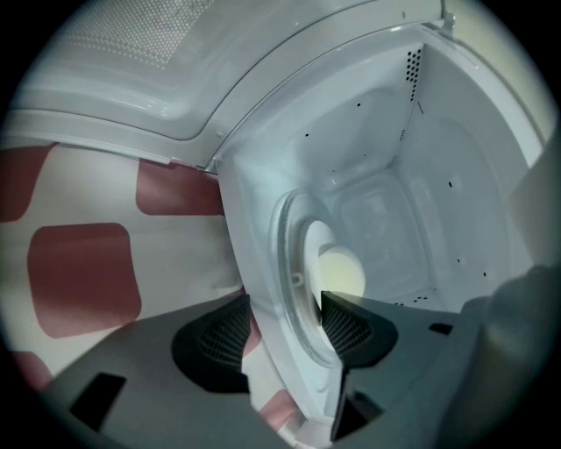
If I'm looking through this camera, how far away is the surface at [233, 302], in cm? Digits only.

7.4

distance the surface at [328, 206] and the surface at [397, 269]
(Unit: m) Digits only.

0.209

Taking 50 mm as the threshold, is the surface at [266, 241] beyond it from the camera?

Yes

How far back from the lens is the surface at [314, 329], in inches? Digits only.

4.1

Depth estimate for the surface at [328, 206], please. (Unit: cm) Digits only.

28.9

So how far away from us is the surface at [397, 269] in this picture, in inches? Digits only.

8.8

